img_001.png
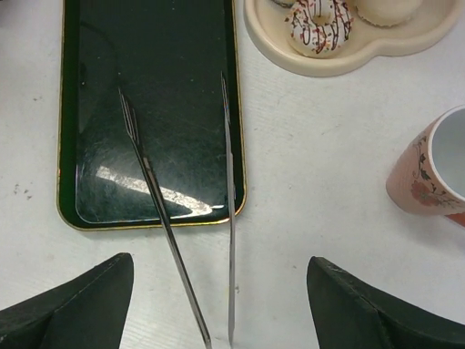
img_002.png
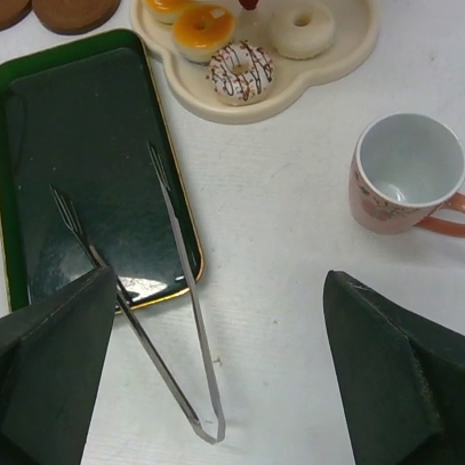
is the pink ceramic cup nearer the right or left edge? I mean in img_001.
right
